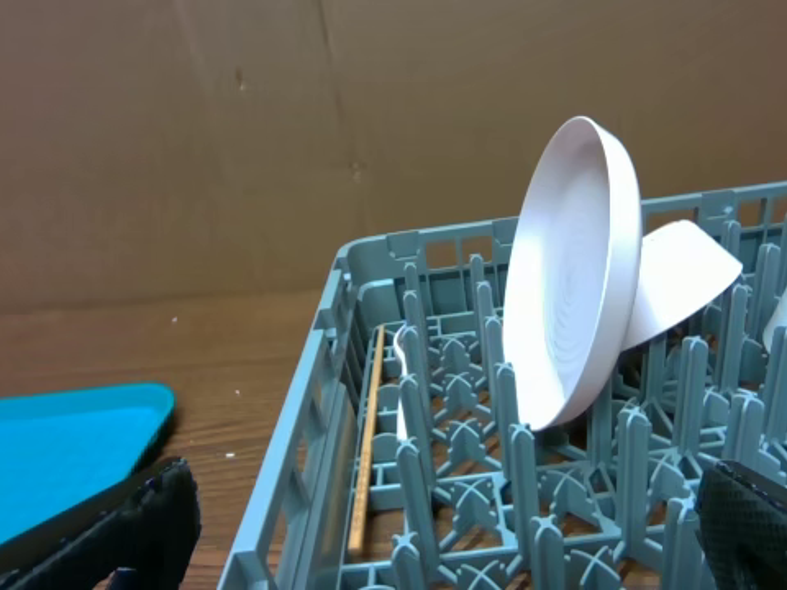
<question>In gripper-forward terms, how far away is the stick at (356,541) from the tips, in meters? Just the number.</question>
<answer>0.121</answer>
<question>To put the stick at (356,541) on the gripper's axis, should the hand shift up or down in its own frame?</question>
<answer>down</answer>
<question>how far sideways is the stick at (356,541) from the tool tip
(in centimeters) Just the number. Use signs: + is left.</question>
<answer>+4.7</answer>
